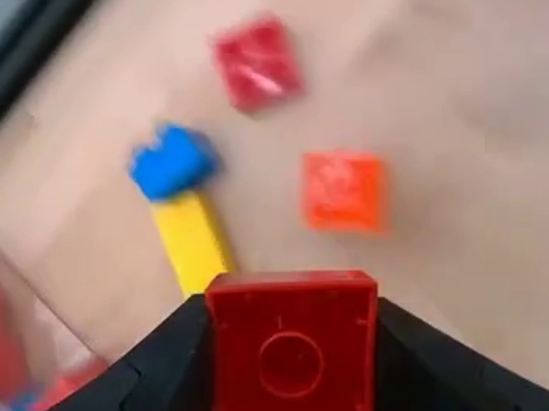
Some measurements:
### Quick one: depth of the small red cube block @ x=254, y=53?
22.7cm

### Teleop here, how wide is the orange single-stud brick @ x=344, y=174 so I can set the jaws?
3.3cm

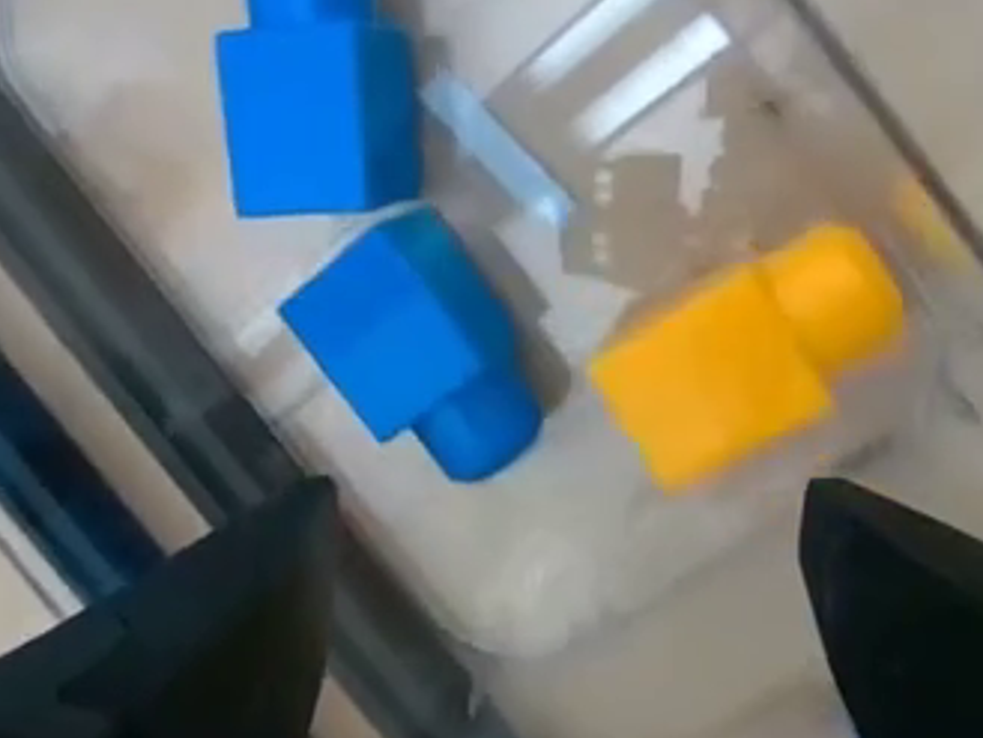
### Quick one: depth of the small yellow block @ x=706, y=377?
18.8cm

### Teleop here, how wide is the small blue block @ x=401, y=324 so I can set the jaws?
4.1cm

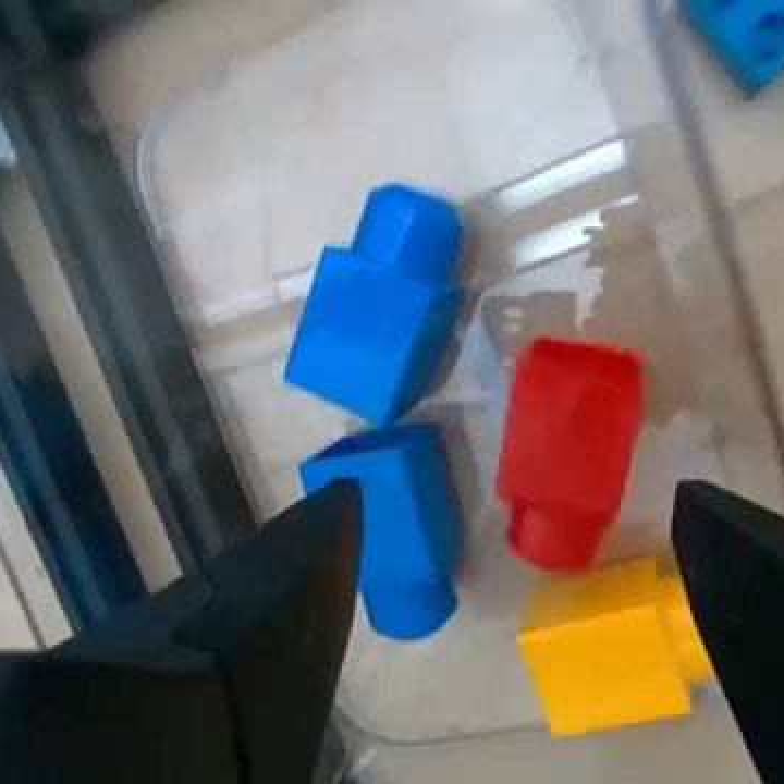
### Quick one: depth of the small red plastic cube block @ x=580, y=380?
16.7cm

### Teleop here, how wide is the small red plastic cube block @ x=580, y=380 so I can set the jaws?
3.1cm

